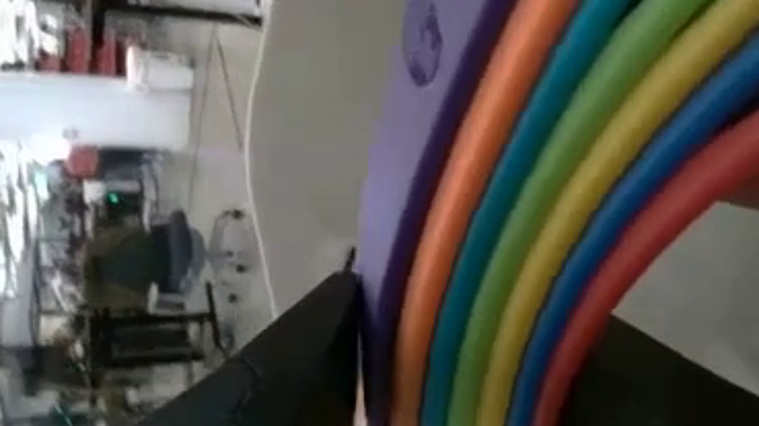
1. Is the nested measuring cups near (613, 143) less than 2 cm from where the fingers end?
nope
